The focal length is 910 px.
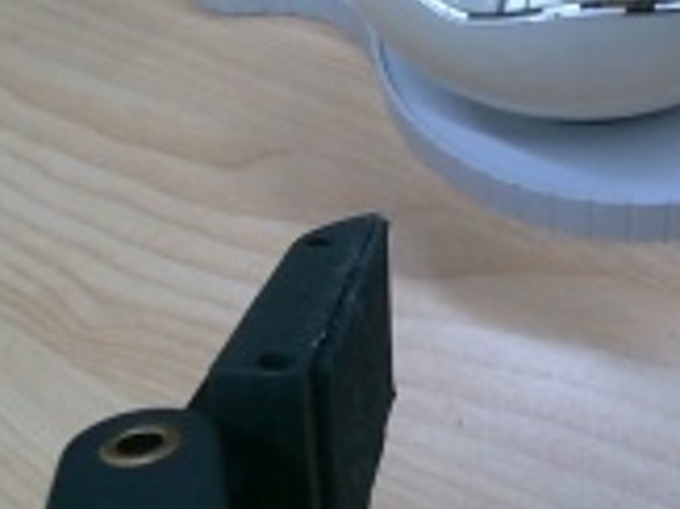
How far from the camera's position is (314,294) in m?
0.088

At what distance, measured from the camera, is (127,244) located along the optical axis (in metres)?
0.277

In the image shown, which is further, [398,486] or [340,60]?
[340,60]

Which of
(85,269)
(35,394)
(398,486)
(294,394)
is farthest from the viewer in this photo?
(85,269)

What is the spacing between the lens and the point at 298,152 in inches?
11.12

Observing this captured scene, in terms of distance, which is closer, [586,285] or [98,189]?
[586,285]

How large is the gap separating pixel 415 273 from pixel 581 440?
0.066 m

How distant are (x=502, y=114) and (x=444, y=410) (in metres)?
0.087

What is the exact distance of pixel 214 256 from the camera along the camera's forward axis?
26.5cm

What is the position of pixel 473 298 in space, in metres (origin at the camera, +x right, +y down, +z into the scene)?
(0.035, 0.011, 0.234)

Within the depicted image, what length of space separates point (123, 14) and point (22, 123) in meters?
0.056

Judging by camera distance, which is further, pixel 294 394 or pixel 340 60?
pixel 340 60

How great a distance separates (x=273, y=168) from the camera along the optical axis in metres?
0.280

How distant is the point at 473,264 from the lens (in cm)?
24.0

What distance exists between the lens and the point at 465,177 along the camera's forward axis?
0.248 metres

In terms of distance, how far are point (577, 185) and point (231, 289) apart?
0.321ft

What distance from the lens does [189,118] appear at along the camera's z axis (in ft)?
0.995

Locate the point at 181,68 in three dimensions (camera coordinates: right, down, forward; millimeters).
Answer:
(-51, -62, 320)

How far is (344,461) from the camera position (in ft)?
0.265

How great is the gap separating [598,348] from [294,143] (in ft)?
0.385

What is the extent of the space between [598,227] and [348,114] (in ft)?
0.304

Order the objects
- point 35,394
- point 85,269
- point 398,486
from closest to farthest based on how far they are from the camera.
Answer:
point 398,486
point 35,394
point 85,269

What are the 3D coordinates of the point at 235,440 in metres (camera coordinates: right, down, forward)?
(-0.008, 0.015, 0.077)
